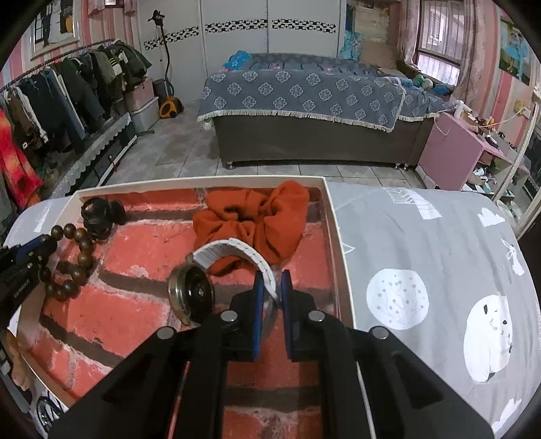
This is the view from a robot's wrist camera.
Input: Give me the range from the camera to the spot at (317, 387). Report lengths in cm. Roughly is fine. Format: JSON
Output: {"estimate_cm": 10}
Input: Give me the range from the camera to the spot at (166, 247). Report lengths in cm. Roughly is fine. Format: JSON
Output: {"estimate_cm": 18}
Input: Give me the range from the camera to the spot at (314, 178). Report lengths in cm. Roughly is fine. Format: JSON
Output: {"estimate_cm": 18}
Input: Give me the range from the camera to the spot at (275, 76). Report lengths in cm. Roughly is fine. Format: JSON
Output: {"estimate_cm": 96}
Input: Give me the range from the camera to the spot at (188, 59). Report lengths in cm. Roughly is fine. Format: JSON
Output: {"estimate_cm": 218}
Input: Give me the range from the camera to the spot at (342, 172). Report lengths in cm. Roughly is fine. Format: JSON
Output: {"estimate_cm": 146}
